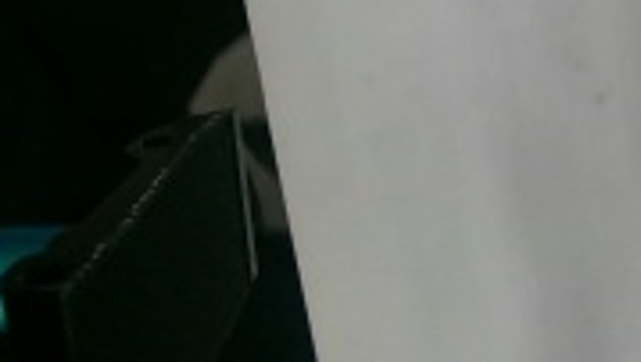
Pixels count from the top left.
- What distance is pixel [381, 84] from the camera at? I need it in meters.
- I'd say 0.29 m.
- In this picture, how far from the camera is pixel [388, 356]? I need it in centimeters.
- Around 28 cm.
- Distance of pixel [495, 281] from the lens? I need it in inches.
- 11 in, roughly.
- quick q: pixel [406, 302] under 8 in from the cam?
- No
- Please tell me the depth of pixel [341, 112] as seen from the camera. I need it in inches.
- Maybe 12 in.
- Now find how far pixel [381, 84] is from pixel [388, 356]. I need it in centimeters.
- I get 10 cm.
